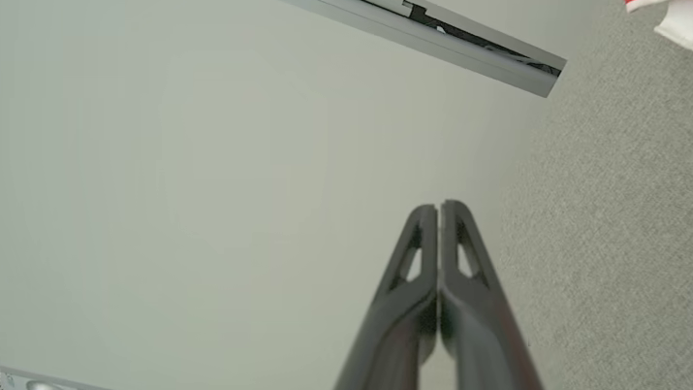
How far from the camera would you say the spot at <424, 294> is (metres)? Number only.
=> 0.081
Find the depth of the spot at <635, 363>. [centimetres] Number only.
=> 20.0
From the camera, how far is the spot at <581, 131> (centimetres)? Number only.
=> 31.5
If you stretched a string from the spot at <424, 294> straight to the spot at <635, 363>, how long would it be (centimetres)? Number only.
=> 17.5
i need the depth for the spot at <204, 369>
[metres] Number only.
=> 1.008
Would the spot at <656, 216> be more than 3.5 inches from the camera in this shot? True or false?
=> true
